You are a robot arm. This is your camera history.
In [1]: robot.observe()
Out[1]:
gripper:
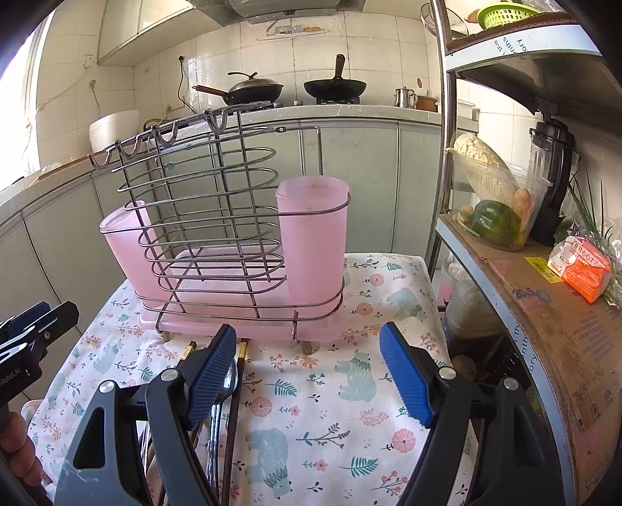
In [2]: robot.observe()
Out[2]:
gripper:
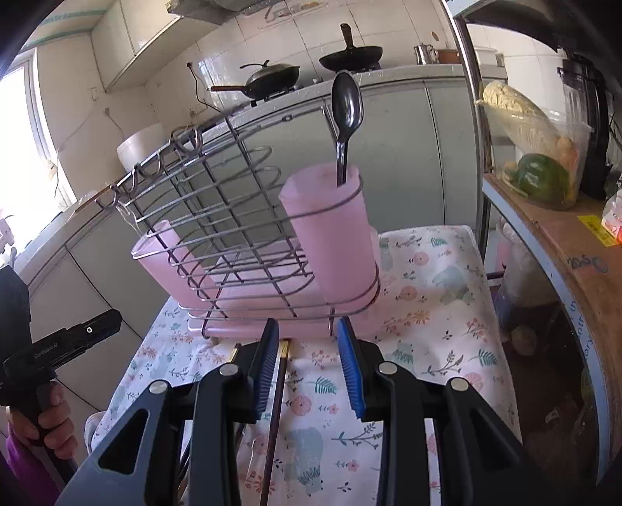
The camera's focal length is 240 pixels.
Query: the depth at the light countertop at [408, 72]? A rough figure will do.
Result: Approx. 23 inches.
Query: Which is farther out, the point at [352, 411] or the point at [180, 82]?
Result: The point at [180, 82].
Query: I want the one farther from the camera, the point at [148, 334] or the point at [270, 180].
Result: The point at [270, 180].
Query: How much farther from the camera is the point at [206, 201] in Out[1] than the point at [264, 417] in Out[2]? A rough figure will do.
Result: 32 inches.
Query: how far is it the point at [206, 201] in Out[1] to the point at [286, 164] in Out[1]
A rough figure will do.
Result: Approx. 16 inches.
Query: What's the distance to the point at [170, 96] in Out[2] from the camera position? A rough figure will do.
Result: Approx. 49 inches.
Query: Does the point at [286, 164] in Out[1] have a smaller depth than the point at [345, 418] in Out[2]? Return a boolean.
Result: False
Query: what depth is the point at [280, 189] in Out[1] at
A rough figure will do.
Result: Approx. 7 inches.
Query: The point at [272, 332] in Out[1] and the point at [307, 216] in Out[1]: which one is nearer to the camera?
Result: The point at [307, 216] in Out[1].
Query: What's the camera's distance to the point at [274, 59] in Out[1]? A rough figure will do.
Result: Approx. 41 inches.
